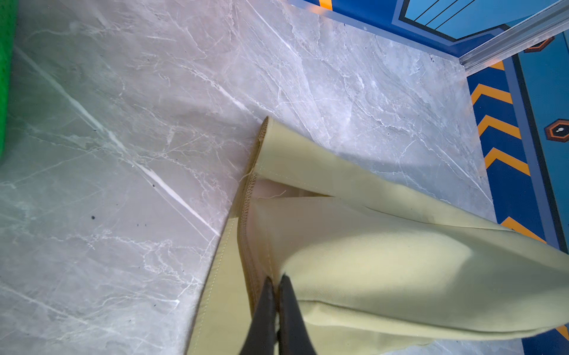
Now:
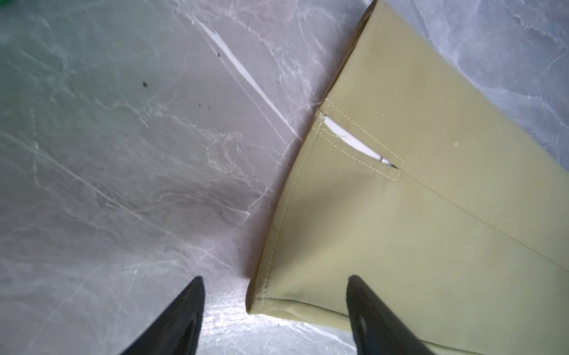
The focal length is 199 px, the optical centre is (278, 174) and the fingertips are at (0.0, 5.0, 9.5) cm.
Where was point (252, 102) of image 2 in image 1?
[180, 215]
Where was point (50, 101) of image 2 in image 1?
[12, 244]
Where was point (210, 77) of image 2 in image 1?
[146, 202]
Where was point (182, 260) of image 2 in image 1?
[121, 351]
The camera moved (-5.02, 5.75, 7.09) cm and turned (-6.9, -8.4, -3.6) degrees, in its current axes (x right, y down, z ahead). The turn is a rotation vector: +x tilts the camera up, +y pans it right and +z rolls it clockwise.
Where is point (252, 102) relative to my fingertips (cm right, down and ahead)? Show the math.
Same point in image 1: (180, 215)
Lens distortion: small, but non-square pixels can throw off triangulation
Depth by eye ~ 14.6 cm
Right of the camera ~ -1.9 cm
Down from the camera ~ -5.0 cm
From the fingertips = (right, down, depth) - fingertips = (-1.9, -5.0, 14.6) - (0.0, 5.0, 9.5) = (-1.9, -10.0, 5.1) cm
Would closing now pinch that exact spot? no
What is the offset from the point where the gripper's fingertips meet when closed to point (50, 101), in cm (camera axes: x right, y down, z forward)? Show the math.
Same point in image 1: (12, 244)
Lens distortion: small, but non-square pixels can throw off triangulation
Depth by eye ~ 11.4 cm
Right of the camera ~ -13.1 cm
Down from the camera ~ -3.9 cm
From the fingertips = (right, down, depth) - fingertips = (-13.1, -3.9, 11.4) - (0.0, 5.0, 9.5) = (-13.1, -8.9, 1.9) cm
Would closing now pinch that exact spot? no
